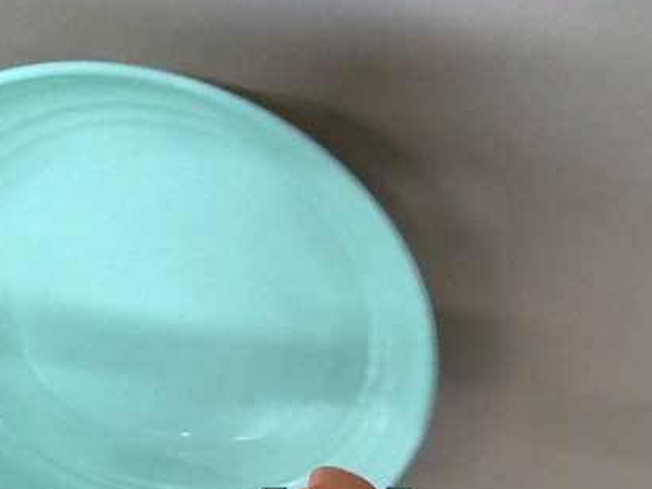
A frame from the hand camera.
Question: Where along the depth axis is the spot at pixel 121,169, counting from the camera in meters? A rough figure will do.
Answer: Roughly 0.21 metres.

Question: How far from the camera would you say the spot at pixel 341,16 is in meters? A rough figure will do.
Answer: Roughly 0.19 metres.

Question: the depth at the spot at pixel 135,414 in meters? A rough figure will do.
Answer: Roughly 0.25 metres.

